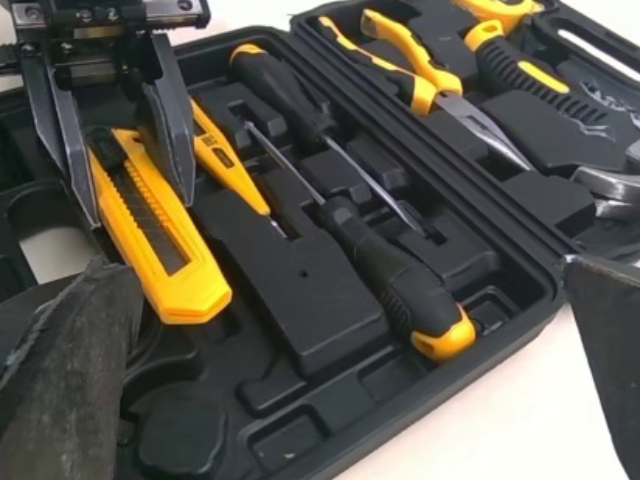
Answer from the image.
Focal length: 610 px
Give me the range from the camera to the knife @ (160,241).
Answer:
about 8.8 inches
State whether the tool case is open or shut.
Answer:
Open
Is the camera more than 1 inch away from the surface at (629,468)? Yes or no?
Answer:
yes
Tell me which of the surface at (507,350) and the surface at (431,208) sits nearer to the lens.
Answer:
the surface at (507,350)
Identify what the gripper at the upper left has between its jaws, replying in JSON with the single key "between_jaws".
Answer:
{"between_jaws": "yellow utility knife"}
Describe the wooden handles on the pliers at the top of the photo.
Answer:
The pliers' handles aren't wooden; they have yellow and black grips.
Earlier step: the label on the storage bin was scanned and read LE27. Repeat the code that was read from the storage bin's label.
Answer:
LE27
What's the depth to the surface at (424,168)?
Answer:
about 11.1 inches
